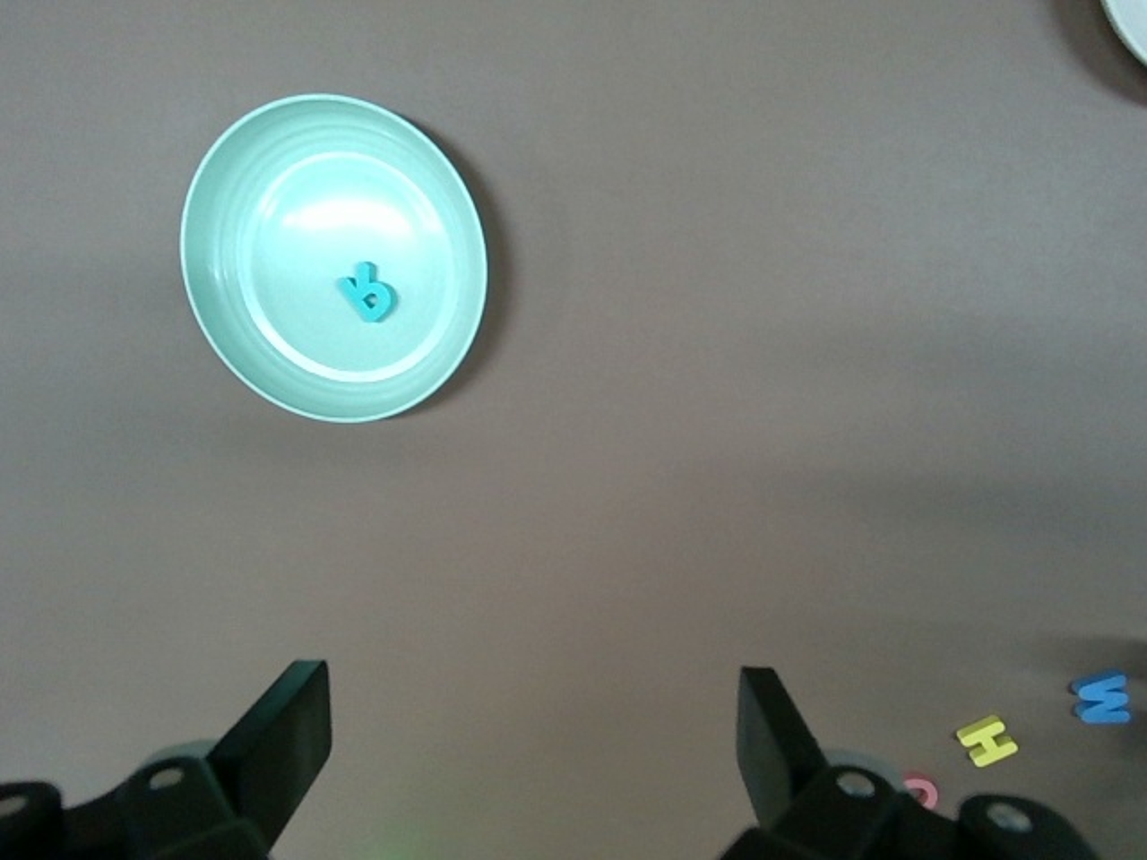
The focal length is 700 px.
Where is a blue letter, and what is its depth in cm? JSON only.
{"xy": [1099, 697], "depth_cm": 48.3}
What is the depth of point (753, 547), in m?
0.48
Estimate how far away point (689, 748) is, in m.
0.53
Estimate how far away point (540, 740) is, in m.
0.54
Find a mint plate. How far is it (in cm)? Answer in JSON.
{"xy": [224, 235], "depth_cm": 44.5}
